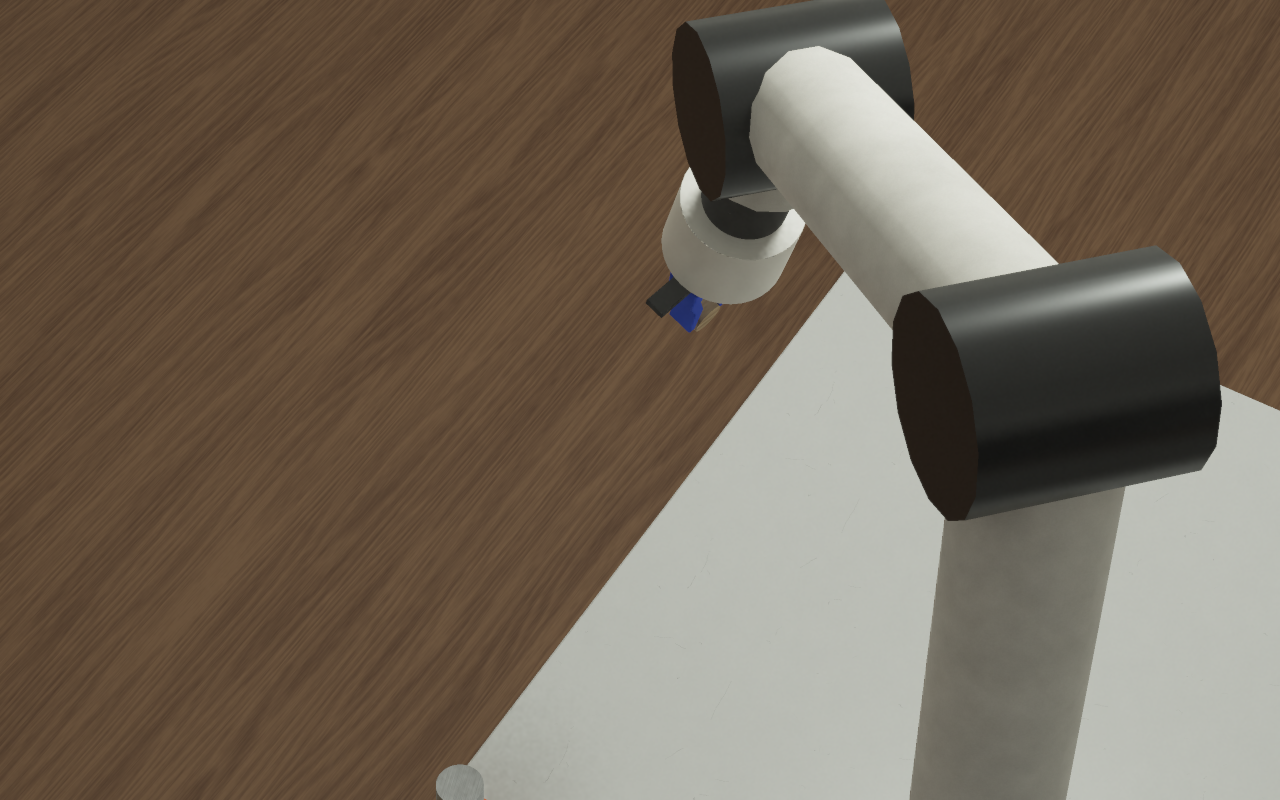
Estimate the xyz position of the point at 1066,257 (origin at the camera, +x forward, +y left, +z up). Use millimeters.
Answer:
(3388, -539, 180)

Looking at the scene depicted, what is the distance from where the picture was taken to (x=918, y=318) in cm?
121.0

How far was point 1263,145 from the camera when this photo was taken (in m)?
3.538

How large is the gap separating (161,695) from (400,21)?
3.704ft

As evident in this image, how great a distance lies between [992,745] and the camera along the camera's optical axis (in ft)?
4.408

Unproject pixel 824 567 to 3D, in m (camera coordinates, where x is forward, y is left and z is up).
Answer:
(2.178, -0.150, -0.136)

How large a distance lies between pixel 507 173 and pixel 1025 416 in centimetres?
232.7

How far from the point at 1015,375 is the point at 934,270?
0.124m

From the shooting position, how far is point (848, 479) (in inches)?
88.20

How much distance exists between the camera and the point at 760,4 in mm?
3689

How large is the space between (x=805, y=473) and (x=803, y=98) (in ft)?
2.580

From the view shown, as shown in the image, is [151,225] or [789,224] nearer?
[789,224]

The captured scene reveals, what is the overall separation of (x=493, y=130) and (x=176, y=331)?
1.715 feet

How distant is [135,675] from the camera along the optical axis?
114.83 inches

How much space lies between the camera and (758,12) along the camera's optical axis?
5.186 ft

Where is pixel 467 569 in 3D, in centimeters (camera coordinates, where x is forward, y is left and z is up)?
(302.8, 19.5, -19.1)

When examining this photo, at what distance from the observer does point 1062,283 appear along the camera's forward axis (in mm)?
1196

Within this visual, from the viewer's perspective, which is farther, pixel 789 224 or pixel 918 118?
pixel 918 118

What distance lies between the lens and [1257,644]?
214.3cm

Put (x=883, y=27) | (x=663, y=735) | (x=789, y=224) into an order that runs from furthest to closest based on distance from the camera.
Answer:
(x=663, y=735) > (x=789, y=224) > (x=883, y=27)

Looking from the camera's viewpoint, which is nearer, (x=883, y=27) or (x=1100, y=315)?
(x=1100, y=315)

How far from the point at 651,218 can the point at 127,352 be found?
67.9 centimetres

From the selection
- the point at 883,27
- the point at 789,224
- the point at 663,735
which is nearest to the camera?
the point at 883,27
